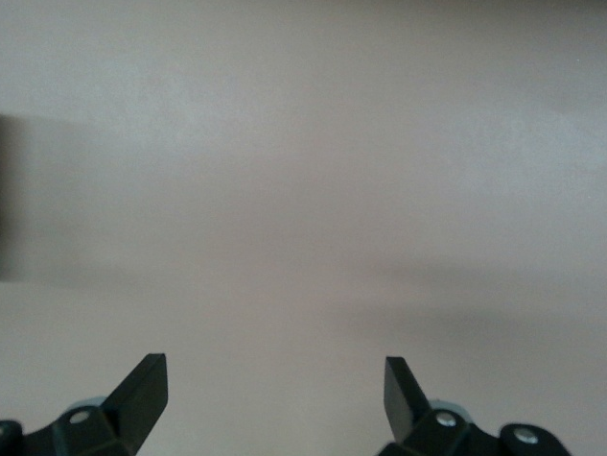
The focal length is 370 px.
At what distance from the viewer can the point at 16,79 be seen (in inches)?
21.01

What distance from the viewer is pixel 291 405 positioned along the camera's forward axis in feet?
1.965

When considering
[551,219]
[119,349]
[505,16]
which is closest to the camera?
[505,16]

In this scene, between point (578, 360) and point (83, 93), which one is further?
point (578, 360)

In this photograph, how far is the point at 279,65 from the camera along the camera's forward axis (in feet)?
1.713

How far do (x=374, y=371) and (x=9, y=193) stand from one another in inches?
24.63

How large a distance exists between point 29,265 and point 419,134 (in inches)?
24.66

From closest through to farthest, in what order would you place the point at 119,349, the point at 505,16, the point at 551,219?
1. the point at 505,16
2. the point at 551,219
3. the point at 119,349

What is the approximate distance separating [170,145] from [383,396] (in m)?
0.509

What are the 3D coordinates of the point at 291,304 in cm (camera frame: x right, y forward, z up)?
(-1.9, 57.4, -11.9)

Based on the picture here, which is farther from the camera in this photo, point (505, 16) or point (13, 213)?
point (13, 213)

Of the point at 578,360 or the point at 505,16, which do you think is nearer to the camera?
the point at 505,16

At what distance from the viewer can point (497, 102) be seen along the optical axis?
52.2 centimetres

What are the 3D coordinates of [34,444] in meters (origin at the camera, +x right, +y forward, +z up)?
(-0.074, 0.101, -0.060)

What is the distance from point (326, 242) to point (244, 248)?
12.5 centimetres

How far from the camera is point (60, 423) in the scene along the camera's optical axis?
0.345 feet

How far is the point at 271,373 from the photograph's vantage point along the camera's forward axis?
0.591 metres

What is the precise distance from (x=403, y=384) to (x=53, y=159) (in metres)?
0.609

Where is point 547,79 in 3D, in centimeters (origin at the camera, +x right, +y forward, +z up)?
(34.2, 51.6, 20.9)

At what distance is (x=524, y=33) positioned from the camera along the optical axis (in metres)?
0.508

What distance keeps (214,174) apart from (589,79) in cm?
54.8

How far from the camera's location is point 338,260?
0.561 meters

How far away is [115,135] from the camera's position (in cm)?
54.2
